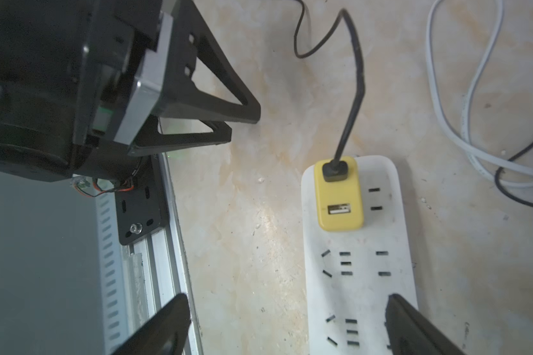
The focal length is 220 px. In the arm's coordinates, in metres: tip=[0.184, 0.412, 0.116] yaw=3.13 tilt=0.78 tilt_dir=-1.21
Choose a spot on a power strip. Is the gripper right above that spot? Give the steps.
Power strip: pixel (354, 269)
Where the gripper would land: (324, 267)
Gap right in the picture: about 0.022 m
Gap up in the picture: about -0.001 m
Picture right, in the arm's axes = (cos(yaw), sin(yaw)) = (cos(3.13), sin(3.13)) = (-1.000, 0.012)
Picture up, in the arm's axes = (-sin(yaw), cos(yaw)) = (-0.012, -1.000)
Move = gap right * picture right + gap up * picture up = 0.022 * (-1.000, 0.012) + (-0.001) * (-0.012, -1.000) = (-0.022, 0.001) m
Goal = tip + move = (0.184, 0.412) + (-0.022, 0.001) = (0.162, 0.413) m
Length of the move = sqrt((-0.022)^2 + 0.001^2) = 0.022 m
Lined up (within 0.02 m)? 0.022 >= 0.02, so no
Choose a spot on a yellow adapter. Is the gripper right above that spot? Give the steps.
Yellow adapter: pixel (338, 200)
Where the gripper would land: (324, 267)
Gap right in the picture: about 0.020 m
Gap up in the picture: about 0.040 m
Picture right, in the arm's axes = (cos(yaw), sin(yaw)) = (cos(3.13), sin(3.13)) = (-1.000, 0.012)
Picture up, in the arm's axes = (-sin(yaw), cos(yaw)) = (-0.012, -1.000)
Move = gap right * picture right + gap up * picture up = 0.020 * (-1.000, 0.012) + 0.040 * (-0.012, -1.000) = (-0.020, -0.040) m
Goal = tip + move = (0.184, 0.412) + (-0.020, -0.040) = (0.164, 0.372) m
Length of the move = sqrt((-0.020)^2 + (-0.040)^2) = 0.045 m
Lined up (within 0.02 m)? 0.045 >= 0.02, so no
